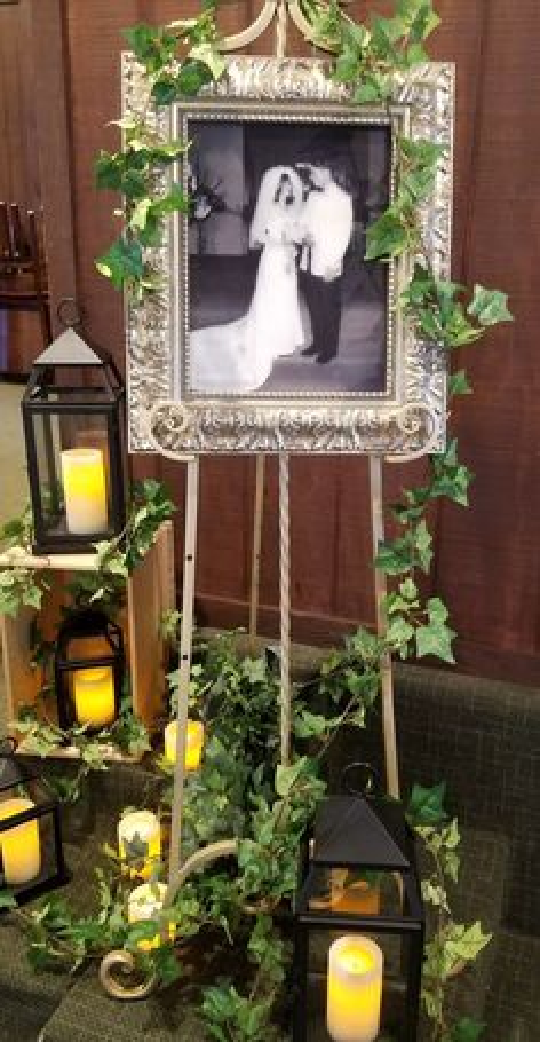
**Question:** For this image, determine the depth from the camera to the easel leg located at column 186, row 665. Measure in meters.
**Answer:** 1.86 m

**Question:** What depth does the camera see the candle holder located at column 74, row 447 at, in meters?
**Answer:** 2.22 m

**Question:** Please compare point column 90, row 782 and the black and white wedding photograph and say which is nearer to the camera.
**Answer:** the black and white wedding photograph

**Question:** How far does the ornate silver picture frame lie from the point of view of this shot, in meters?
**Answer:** 1.75 m

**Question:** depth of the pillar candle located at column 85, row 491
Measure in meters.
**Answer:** 2.19 m

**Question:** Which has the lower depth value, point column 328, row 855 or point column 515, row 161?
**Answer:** point column 328, row 855

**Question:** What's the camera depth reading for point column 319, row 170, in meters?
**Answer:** 1.73 m

